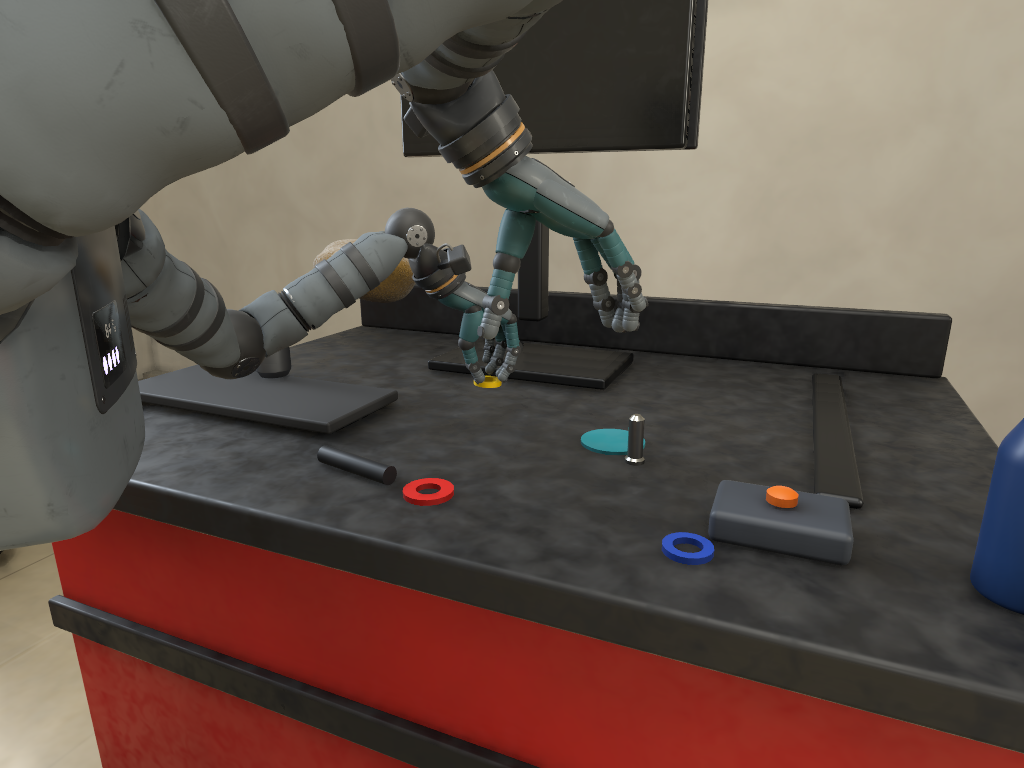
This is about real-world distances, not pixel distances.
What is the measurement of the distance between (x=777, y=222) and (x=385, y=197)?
171.3cm

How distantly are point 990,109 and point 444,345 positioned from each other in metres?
1.938

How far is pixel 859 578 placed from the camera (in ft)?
1.959

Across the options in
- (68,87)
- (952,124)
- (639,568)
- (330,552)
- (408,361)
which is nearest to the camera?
(68,87)

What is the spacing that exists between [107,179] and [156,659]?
976 mm

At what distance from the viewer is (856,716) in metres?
0.561

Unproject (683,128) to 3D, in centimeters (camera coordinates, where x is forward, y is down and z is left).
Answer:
(107.4, -42.1, -28.2)

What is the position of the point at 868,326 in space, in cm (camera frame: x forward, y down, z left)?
(125.1, -11.0, -68.4)

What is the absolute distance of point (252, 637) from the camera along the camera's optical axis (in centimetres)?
86.6

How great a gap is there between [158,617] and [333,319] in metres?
2.527

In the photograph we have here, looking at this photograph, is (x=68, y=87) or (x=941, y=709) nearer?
(x=68, y=87)

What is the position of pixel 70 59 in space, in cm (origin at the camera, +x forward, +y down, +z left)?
(15.6, -7.7, 10.5)

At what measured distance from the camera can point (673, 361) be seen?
1.366 meters

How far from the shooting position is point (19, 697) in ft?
5.364

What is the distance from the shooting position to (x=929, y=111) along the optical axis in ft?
7.026

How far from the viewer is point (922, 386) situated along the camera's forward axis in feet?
3.887

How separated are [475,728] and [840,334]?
3.260 feet

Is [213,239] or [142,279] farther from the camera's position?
[213,239]

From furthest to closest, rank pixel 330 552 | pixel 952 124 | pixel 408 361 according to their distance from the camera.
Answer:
1. pixel 952 124
2. pixel 408 361
3. pixel 330 552

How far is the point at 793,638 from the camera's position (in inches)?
20.40

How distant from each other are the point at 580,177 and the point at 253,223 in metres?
1.783

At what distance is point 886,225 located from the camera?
2.272 m
